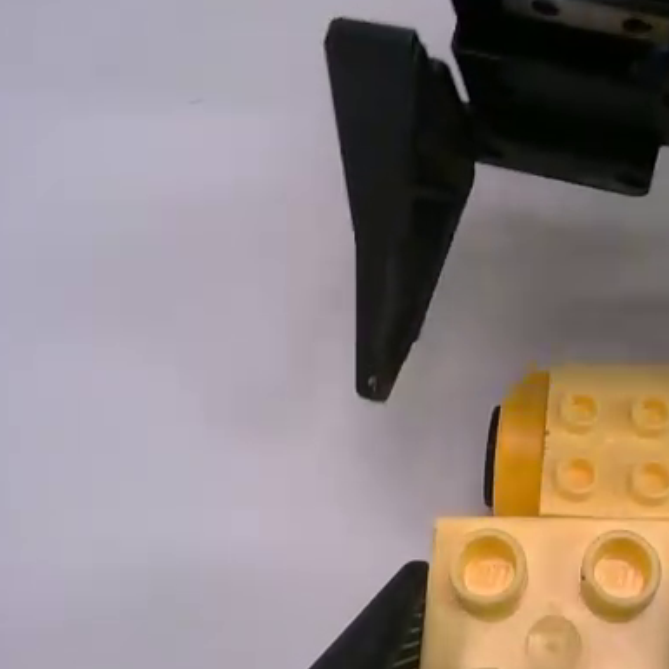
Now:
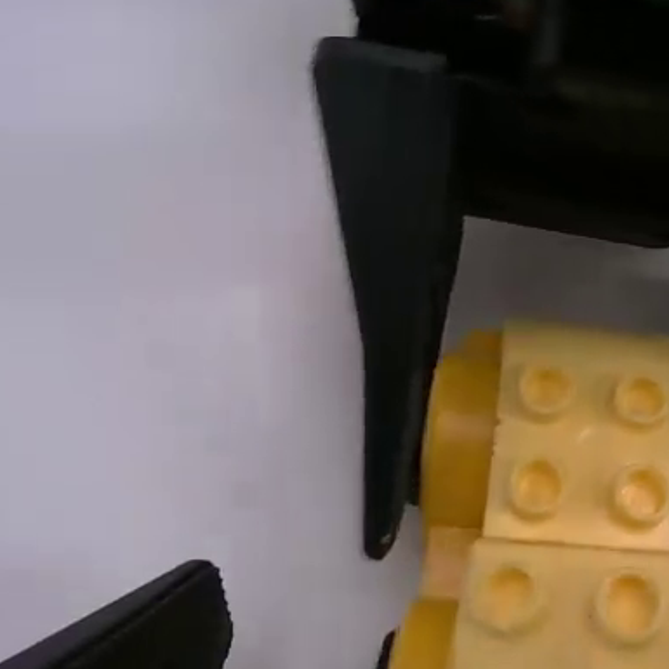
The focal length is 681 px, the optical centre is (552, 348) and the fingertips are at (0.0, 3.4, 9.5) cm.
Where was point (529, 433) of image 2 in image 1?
[570, 440]
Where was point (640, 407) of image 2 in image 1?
[651, 419]
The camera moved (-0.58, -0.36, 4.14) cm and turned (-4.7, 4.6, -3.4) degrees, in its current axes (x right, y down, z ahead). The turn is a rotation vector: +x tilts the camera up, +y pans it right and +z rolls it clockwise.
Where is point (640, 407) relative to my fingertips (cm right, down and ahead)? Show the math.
Same point in image 1: (651, 419)
Lens distortion: small
Without the rotation = (651, 419) rotated by (4.7, -4.6, 3.4) degrees = (593, 367)
Disparity in x = 593 − 640 = -47 px
Pixels from centre = 593 − 552 = 41 px
Depth = (focal length × move right − pixels from centre × move ahead) / disparity = (681 × (-0.58) − 41 × 4.14) / (-47) = (-394.98 − 169.74) / (-47) = -564.72 / (-47) = 12.0 cm
Right of the camera = (x − centre x) × depth / focal length = (640 − 552) × 12.0 / 681 = 1.6 cm
Down from the camera = (y − centre y) × depth / focal length = (407 − 348) × 12.0 / 681 = 1.0 cm
Offset = (right, down, depth) − fingertips = (1.6, 1.0, 12.0) − (0.0, 3.4, 9.5) = (1.6, -2.4, 2.5) cm
Between the fingers? no
